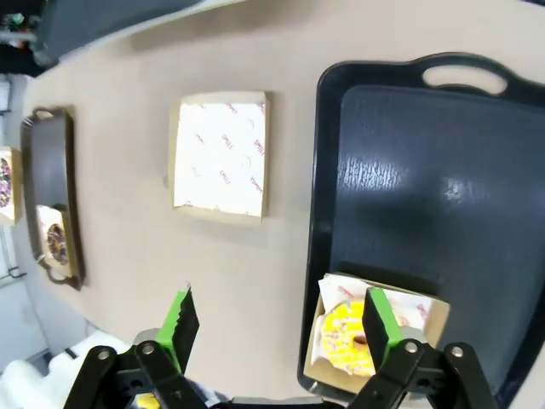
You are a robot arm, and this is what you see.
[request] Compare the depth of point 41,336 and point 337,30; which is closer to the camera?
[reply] point 337,30
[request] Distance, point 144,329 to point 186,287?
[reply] 0.173 meters
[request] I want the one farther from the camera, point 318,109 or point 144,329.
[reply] point 144,329
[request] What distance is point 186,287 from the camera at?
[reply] 0.435 meters
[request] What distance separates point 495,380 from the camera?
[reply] 0.271 meters
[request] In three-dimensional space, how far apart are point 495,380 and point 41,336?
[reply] 4.852 meters
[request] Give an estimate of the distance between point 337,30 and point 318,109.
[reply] 0.095 meters
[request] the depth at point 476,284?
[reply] 0.268 meters
